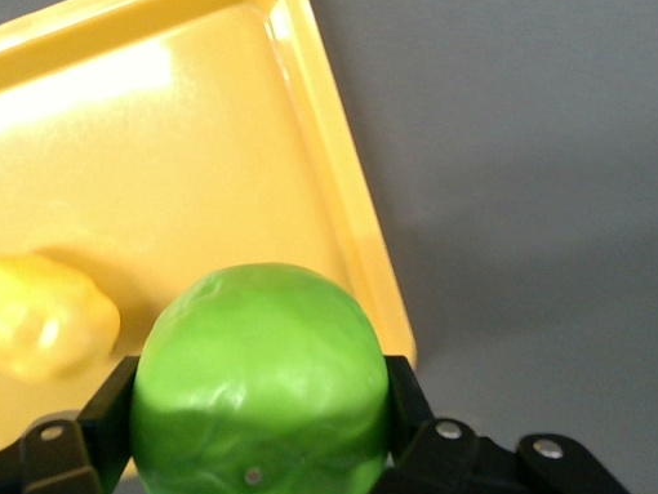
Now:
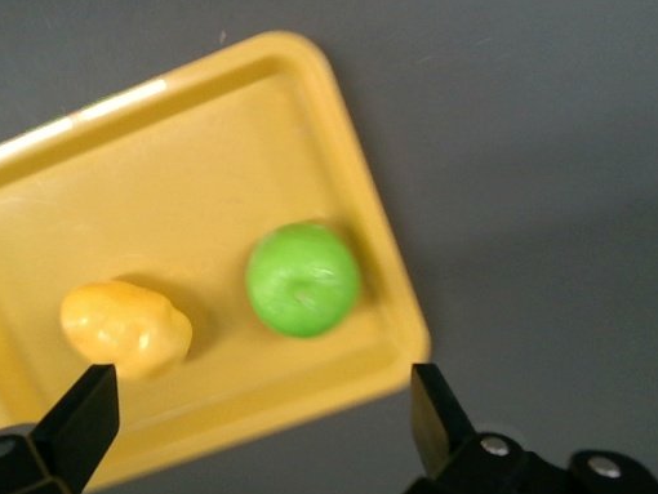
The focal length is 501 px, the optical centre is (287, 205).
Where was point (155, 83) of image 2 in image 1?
[83, 1]
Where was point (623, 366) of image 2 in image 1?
[655, 396]
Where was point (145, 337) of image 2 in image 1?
[52, 327]
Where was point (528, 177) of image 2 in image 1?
[554, 154]
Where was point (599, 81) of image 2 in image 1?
[653, 36]
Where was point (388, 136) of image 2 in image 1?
[382, 91]
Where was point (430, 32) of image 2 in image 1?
out of view
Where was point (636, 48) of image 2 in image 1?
out of view
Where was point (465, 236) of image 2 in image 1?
[470, 224]
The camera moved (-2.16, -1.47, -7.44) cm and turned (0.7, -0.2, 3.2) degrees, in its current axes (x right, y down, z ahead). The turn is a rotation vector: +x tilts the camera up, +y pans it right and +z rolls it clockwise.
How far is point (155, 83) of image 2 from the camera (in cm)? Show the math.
In image 1: (83, 1)
Lens distortion: small
With the camera's turn undone = (83, 1) rotated by (-0.7, 0.2, -3.2) degrees = (75, 20)
Disparity in x = 75 − 155 = -80 px
Pixels from centre = 75 − 287 = -212 px
Depth = (focal length × move right − pixels from centre × move ahead) / disparity = (501 × (-2.16) − (-212) × (-7.44)) / (-80) = (-1082.16 − 1577.28) / (-80) = -2659.44 / (-80) = 33.2 cm
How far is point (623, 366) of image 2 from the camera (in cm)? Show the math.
In image 1: (655, 396)
Lens distortion: small
With the camera's turn undone = (655, 396) rotated by (-0.7, 0.2, -3.2) degrees = (670, 382)
Disparity in x = 670 − 623 = 47 px
Pixels from centre = 670 − 287 = 383 px
Depth = (focal length × move right − pixels from centre × move ahead) / disparity = (501 × (-2.16) − 383 × (-7.44)) / 47 = (-1082.16 − (-2849.52)) / 47 = 1767.36 / 47 = 37.6 cm
